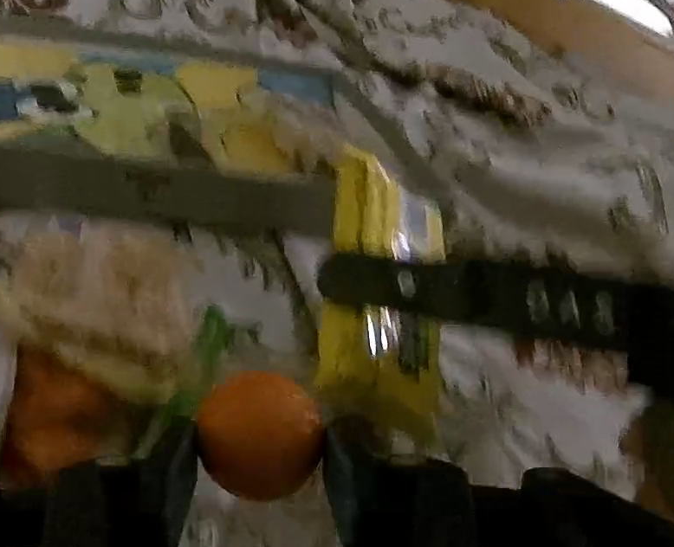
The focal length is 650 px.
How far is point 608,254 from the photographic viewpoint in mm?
439

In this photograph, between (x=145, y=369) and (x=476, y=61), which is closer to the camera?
(x=145, y=369)

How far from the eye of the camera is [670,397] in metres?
0.14

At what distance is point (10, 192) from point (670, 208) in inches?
17.21

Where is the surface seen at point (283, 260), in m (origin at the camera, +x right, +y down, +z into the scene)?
(-0.028, -0.007, 0.342)

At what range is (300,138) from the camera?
16.35 inches

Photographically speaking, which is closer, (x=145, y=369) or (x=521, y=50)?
(x=145, y=369)

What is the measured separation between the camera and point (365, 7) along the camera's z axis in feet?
2.28

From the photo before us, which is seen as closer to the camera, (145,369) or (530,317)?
(530,317)

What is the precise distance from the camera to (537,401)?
312mm

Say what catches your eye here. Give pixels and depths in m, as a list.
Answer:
- grey box [81, 181]: 0.297 m
- wooden bed rail [600, 25]: 0.618 m
- small round orange fruit [260, 434]: 0.133 m
- orange packet [55, 423]: 0.182 m
- beige packet [98, 311]: 0.221 m

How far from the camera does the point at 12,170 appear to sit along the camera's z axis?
282 millimetres

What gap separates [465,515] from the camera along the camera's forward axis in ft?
0.28

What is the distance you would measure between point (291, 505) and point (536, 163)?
0.38 metres

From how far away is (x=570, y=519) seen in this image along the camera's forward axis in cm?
8.1

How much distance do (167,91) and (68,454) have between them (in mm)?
373

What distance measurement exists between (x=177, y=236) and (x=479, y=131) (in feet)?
1.02

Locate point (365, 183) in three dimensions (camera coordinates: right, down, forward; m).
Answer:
(0.010, -0.032, 0.230)
